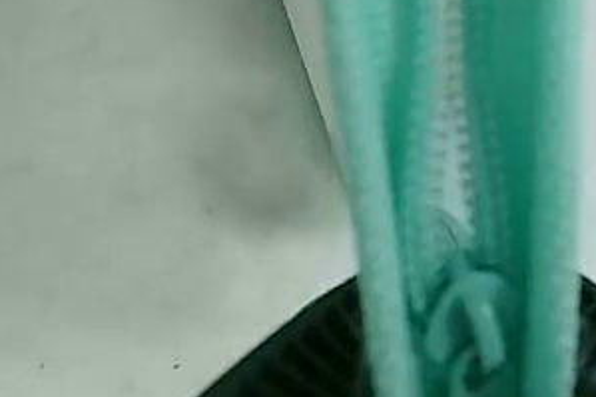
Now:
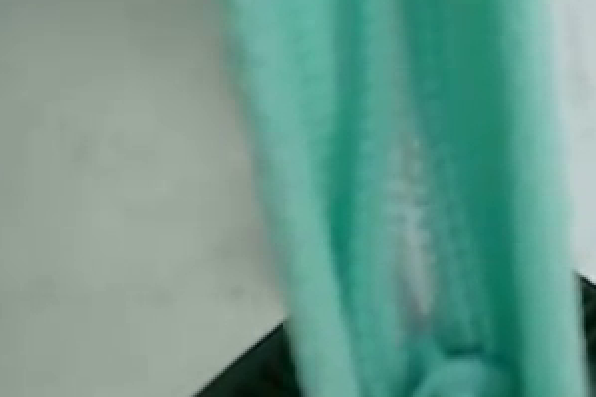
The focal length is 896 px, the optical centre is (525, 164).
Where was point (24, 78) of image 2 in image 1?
[56, 12]
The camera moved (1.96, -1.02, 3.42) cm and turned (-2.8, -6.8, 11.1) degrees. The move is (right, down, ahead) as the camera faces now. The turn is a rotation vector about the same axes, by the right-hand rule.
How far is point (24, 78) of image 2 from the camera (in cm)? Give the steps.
In image 1: (56, 12)
Lens distortion: small
Without the rotation = (56, 12) rotated by (2.8, 6.8, -11.1) degrees = (158, 55)
Shift in x = 158 - 24 = 134 px
Pixels from centre = 158 - 525 = -367 px
Depth = (focal length * move right - pixels from centre * move ahead) / shift = (896 * 1.96 - (-367) * 3.42) / 134 = (1756.16 - (-1255.14)) / 134 = 3011.3 / 134 = 22.5 cm
